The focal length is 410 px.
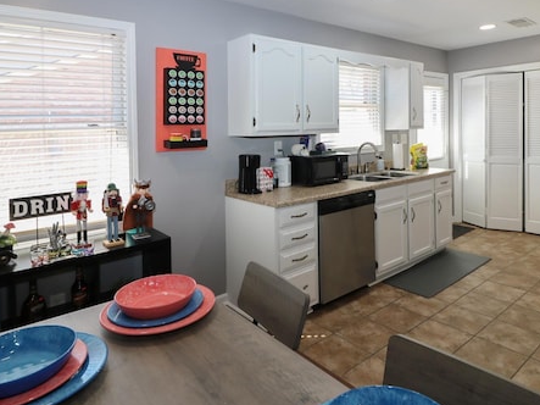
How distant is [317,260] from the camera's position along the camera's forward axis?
10.5 feet

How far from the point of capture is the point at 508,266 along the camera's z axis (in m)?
4.13

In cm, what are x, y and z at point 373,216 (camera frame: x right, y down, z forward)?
(92, 12, 357)

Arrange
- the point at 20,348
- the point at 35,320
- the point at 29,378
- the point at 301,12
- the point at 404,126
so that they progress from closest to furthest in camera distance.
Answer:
the point at 29,378, the point at 20,348, the point at 35,320, the point at 301,12, the point at 404,126

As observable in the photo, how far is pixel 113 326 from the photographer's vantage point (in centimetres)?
134

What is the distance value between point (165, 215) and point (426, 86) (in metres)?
4.11

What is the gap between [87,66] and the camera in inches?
109

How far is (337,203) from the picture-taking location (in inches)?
129

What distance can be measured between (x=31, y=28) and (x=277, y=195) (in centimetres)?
194

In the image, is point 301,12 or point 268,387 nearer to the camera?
point 268,387

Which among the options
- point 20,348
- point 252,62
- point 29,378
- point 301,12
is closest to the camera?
point 29,378

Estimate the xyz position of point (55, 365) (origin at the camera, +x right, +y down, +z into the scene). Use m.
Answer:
(-0.53, 0.40, 1.06)

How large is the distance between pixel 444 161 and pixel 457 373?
5.40 meters

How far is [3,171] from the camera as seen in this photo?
2.58 meters

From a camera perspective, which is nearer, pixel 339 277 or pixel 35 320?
pixel 35 320

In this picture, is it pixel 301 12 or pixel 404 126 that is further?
pixel 404 126

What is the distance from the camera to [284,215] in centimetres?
294

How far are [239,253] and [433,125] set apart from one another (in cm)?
378

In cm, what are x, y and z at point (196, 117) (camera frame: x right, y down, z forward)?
(-57, -67, 322)

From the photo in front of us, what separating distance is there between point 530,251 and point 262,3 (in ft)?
13.0

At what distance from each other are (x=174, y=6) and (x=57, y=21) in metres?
0.84

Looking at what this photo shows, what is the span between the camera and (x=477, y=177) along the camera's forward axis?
18.5 ft

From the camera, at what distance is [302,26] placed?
388 cm
